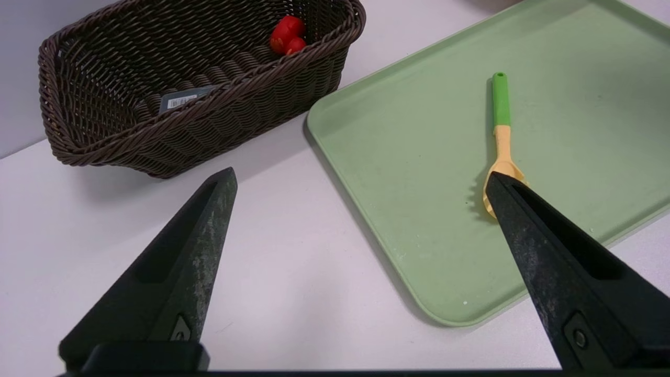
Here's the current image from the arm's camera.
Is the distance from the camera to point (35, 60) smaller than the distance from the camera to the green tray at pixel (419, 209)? no
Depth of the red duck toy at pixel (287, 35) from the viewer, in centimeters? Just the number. 38.6
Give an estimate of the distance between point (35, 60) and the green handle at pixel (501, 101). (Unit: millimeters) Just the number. 502
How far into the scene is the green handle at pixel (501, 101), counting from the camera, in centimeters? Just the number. 33.3
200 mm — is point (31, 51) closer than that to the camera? no
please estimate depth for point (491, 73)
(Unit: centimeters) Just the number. 36.9
